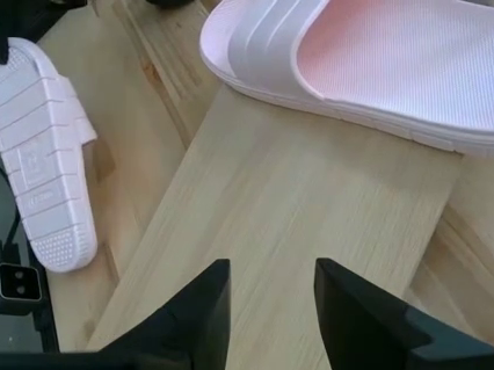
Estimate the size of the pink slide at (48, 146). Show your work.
Real span ≈ 22.8 cm
Edges: (14, 39), (86, 264)
Apparent span = √((86 - 14)² + (264 - 39)²) = 236 px
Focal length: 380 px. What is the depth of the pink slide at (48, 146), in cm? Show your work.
Depth = focal length · real span / apparent span = 380 · 22.8 / 236 = 36.7 cm
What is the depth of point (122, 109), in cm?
46.1
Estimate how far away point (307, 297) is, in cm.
23.5
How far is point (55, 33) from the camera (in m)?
0.613
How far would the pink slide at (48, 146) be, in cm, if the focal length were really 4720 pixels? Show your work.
Depth = focal length · real span / apparent span = 4720 · 22.8 / 236 = 456.0 cm
